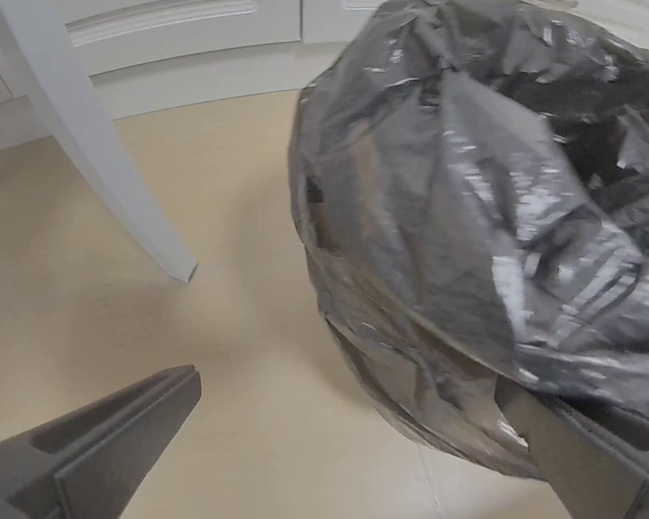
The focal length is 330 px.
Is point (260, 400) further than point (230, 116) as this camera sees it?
No

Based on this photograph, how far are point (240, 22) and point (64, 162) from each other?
0.305 meters

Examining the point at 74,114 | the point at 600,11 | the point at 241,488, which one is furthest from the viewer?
the point at 600,11

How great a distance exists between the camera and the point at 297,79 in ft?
1.403

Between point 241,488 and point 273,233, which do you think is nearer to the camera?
point 241,488

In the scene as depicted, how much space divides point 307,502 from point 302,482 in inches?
0.67

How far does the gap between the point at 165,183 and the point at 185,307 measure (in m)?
0.158

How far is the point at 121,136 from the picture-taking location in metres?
0.398

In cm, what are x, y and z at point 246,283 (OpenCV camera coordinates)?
(-7.6, 2.4, 32.1)

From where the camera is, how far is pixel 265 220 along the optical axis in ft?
1.155

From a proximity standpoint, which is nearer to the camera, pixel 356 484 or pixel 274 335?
pixel 356 484

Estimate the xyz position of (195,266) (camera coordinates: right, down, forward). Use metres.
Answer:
(-0.129, 0.009, 0.321)

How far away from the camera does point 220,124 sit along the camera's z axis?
412 mm

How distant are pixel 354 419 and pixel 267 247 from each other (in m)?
0.183

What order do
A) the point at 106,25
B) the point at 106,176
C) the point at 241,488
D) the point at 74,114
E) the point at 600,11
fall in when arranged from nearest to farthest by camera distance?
the point at 74,114, the point at 106,176, the point at 241,488, the point at 106,25, the point at 600,11

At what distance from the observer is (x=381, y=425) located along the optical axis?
0.270 metres

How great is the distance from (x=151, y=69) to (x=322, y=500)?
50.1 cm

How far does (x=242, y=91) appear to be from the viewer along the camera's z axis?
427mm

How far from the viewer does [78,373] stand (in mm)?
273

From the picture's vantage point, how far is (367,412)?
0.898ft

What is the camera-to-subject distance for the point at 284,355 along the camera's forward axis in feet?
0.962

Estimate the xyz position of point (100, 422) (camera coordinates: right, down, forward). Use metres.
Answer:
(-0.048, 0.037, 0.062)

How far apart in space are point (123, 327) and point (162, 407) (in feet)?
0.863
